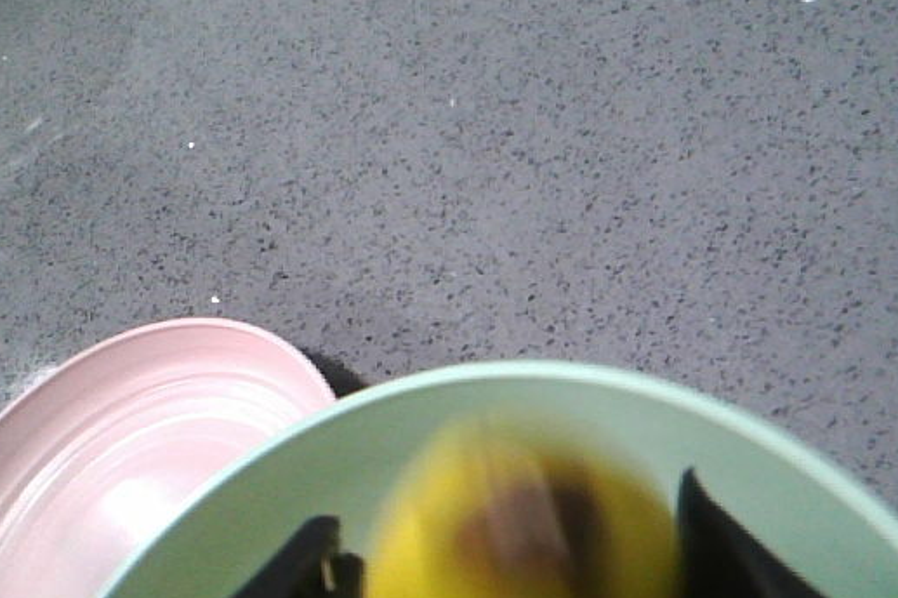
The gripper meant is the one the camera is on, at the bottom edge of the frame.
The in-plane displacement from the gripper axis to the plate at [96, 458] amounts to 6 inches left and 4 inches down.
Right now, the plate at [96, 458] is 11 inches from the gripper tips.
